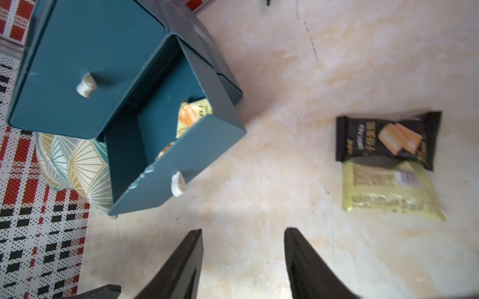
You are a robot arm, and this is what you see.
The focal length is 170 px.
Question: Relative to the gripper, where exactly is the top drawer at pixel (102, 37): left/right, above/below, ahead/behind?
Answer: Left 133 mm / up 104 mm / forward 122 mm

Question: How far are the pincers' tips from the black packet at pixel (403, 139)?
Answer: About 182 mm

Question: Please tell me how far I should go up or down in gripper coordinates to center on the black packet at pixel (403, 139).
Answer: Up 21 mm

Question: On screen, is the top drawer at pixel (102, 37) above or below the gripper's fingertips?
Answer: Above

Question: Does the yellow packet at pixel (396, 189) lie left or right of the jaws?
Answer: Right

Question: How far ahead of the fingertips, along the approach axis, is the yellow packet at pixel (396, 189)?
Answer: About 59 mm

